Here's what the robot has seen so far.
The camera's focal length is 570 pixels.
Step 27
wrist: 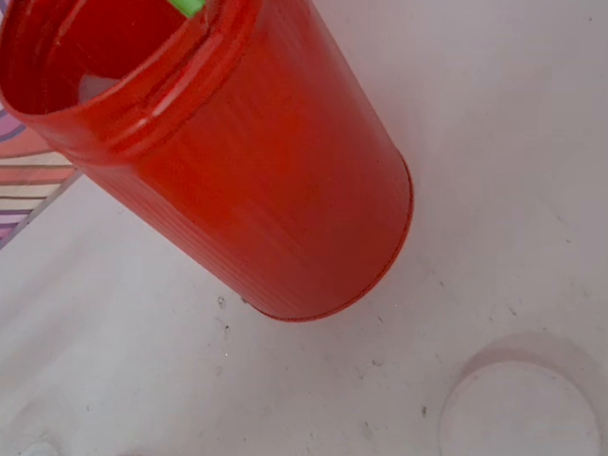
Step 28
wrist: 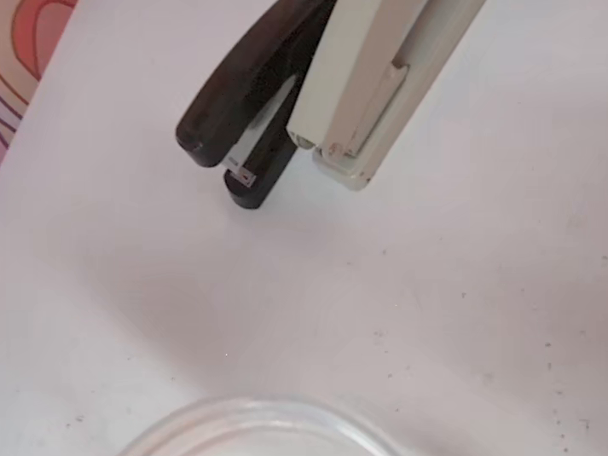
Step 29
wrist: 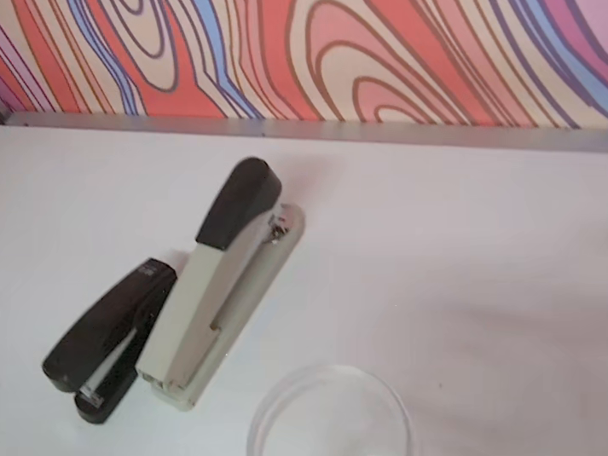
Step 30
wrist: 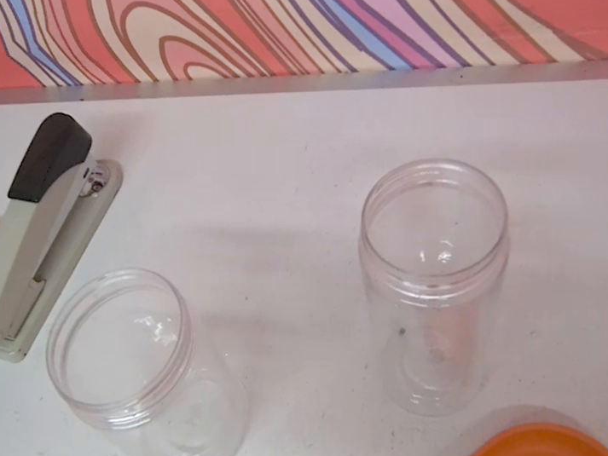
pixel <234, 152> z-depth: 0.426 m
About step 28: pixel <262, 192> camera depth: 0.294 m
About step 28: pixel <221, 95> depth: 0.274 m
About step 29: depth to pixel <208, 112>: 0.553 m
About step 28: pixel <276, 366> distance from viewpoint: 0.252 m
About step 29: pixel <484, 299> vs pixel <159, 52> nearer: pixel <484, 299>
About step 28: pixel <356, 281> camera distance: 0.246 m
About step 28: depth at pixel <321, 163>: 0.265 m
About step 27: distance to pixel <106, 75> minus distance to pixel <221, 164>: 0.059 m
